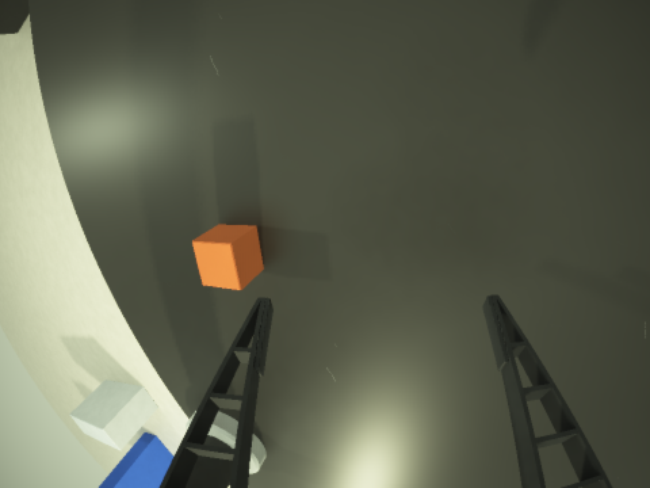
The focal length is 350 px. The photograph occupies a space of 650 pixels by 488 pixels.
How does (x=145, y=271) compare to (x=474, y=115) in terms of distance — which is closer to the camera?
(x=474, y=115)

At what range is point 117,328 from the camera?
149.4cm

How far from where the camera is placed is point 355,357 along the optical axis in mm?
226

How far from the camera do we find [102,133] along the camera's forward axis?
9.10 inches

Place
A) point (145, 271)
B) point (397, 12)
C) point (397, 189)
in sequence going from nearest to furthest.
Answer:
point (397, 12)
point (397, 189)
point (145, 271)

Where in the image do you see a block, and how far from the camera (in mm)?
(229, 255), 190 mm

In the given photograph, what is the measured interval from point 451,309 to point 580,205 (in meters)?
0.092

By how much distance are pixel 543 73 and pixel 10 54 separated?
2.208 metres

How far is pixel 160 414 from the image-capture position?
171.5 cm

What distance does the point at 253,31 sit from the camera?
16.5 centimetres

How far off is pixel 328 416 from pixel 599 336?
0.208m

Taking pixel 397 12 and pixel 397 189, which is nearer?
pixel 397 12

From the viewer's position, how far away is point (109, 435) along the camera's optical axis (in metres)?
1.351

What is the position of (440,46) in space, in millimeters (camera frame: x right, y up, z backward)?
(51, 91, -139)

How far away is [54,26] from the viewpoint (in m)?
0.212

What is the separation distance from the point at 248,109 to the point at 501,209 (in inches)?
5.68

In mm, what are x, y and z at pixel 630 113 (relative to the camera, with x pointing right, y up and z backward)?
(144, 64, -116)

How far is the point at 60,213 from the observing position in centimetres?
133.8
